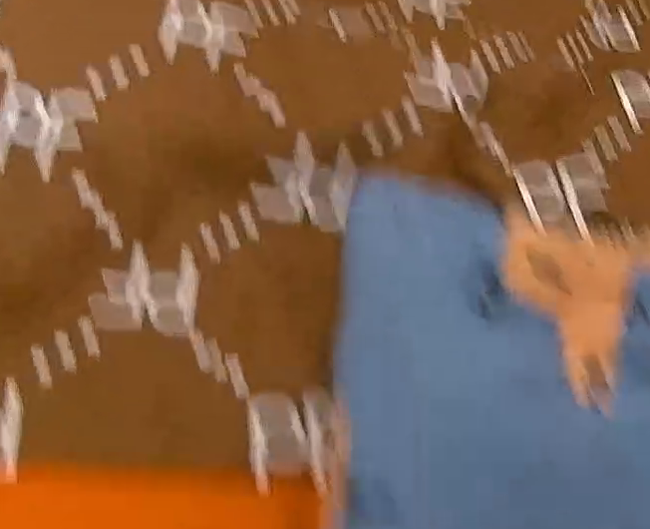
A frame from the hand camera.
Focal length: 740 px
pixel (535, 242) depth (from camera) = 20.6 centimeters.
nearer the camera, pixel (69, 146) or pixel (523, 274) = Pixel (523, 274).
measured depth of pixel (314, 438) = 20.9 centimeters.
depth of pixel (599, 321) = 19.6 centimeters.
